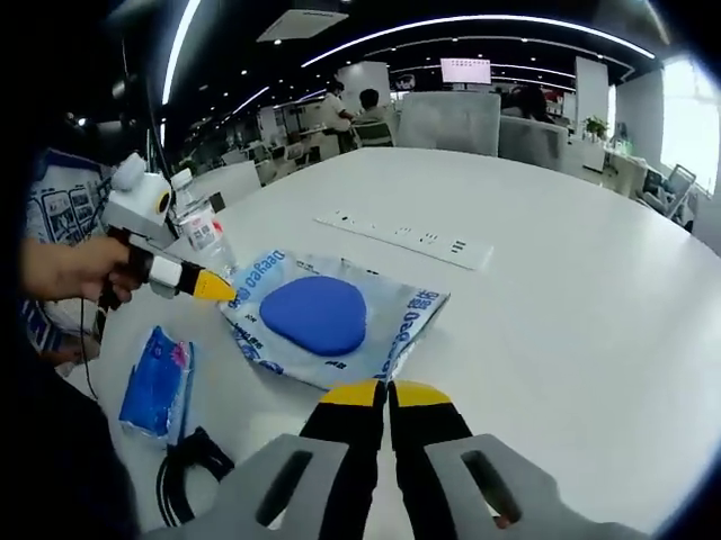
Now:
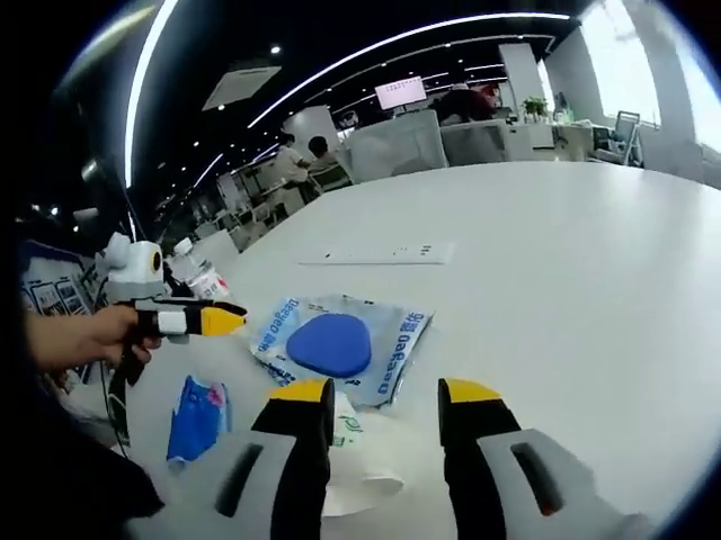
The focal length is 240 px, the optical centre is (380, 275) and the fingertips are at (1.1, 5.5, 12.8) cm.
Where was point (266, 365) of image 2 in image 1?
[232, 324]
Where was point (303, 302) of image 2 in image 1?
[290, 256]
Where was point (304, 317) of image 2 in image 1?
[290, 275]
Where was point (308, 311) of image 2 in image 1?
[295, 268]
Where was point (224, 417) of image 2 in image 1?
[185, 381]
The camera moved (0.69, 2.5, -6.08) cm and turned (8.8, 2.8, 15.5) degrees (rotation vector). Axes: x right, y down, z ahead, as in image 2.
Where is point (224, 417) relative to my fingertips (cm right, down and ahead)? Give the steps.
Same point in image 1: (185, 381)
Lens distortion: too large to triangulate
Estimated depth: about 19.6 cm
Right of the camera: about -18.1 cm
Down from the camera: about 16.7 cm
Offset = (right, down, depth) - fingertips = (-18.1, 16.7, 19.6) - (1.1, 5.5, 12.8) = (-19.2, 11.2, 6.8) cm
Between the fingers? no
